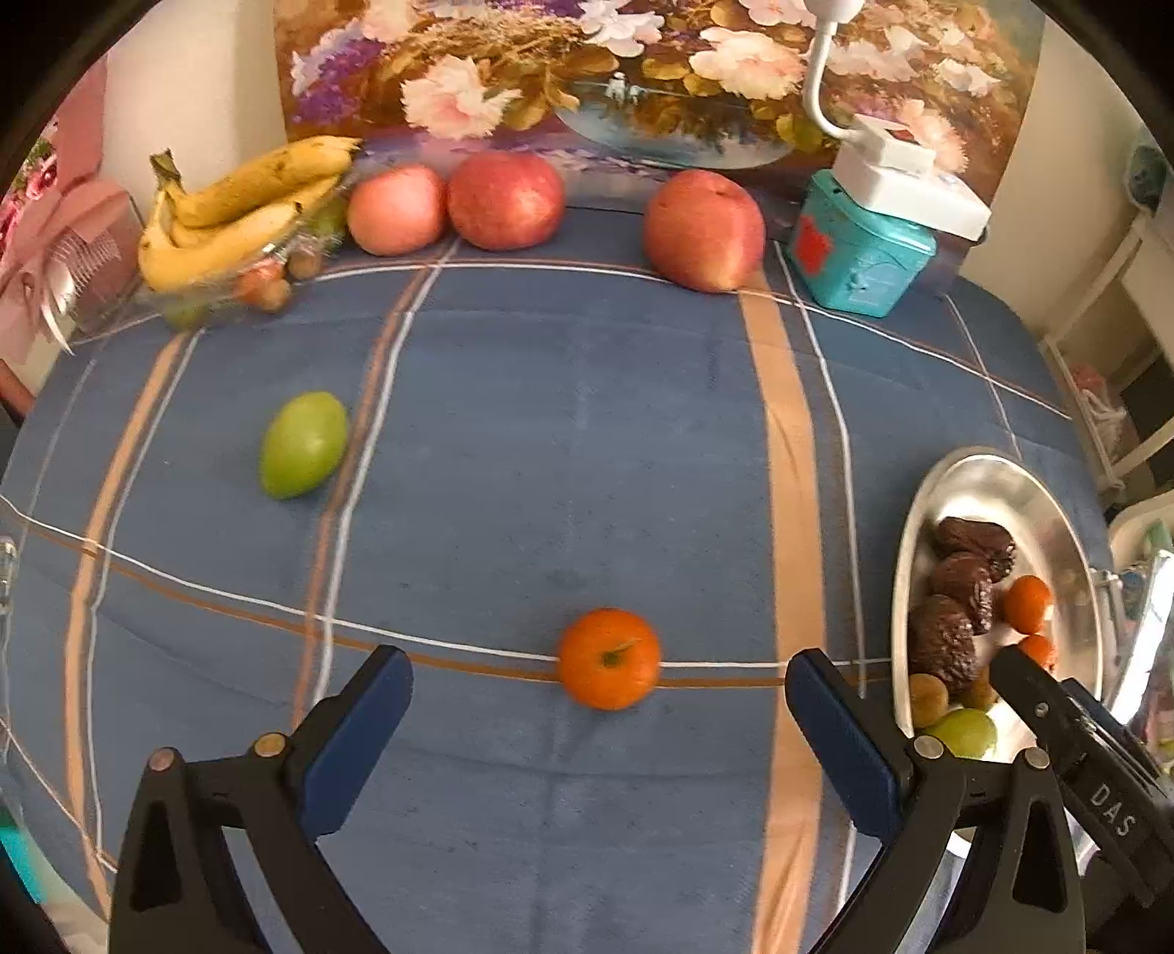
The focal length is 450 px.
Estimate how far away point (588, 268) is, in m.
0.242
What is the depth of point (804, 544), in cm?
18.5
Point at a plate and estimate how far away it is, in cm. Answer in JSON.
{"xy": [976, 481], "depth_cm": 18.7}
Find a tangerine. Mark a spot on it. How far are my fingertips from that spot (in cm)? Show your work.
Where the fingertips would meet: at (592, 632), depth ≈ 13.1 cm
Tangerine: at (609, 654), depth ≈ 14.0 cm
Ahead = object depth − fingertip depth = 14.0 − 13.1 = 0.9 cm
Right of the fingertips ≈ 0.5 cm
Down from the fingertips ≈ 1.0 cm
Total distance = √(ahead² + right² + down²) = √(0.9² + 0.5² + 1.0²) = 1.4 cm
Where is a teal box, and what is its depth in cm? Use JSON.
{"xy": [858, 260], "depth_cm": 20.9}
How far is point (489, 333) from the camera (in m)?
0.216
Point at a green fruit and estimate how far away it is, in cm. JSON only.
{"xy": [303, 445], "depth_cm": 16.1}
